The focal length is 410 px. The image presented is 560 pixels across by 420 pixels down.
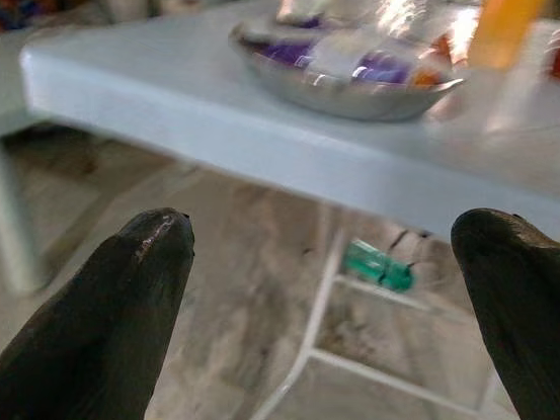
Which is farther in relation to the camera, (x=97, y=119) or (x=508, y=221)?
(x=97, y=119)

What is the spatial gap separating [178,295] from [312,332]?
0.697 m

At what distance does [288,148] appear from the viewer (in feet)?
0.813

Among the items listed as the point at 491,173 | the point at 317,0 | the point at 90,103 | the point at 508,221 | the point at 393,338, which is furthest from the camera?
the point at 393,338

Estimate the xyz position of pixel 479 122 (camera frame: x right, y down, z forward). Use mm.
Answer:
(139, -61, 278)

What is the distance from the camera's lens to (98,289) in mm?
65

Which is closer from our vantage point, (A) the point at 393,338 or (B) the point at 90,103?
(B) the point at 90,103

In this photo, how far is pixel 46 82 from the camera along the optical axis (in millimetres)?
301

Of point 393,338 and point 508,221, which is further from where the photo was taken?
point 393,338

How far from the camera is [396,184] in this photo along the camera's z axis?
0.233m

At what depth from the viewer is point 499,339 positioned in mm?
79

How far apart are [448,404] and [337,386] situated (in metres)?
0.227

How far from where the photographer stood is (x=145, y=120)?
27.8 centimetres

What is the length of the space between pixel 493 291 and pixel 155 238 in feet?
0.223

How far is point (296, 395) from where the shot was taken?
0.869m

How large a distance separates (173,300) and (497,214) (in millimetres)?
75

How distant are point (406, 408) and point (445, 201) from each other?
78.7 cm

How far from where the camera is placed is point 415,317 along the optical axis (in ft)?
3.437

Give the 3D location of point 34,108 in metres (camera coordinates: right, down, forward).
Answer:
(-0.186, -0.077, 0.313)

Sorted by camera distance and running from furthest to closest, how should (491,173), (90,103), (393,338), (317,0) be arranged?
(393,338) > (317,0) > (90,103) > (491,173)

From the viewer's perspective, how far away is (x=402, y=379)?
0.903 meters

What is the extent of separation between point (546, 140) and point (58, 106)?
0.348m

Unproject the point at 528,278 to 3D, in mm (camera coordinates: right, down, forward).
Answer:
(44, 12, 71)
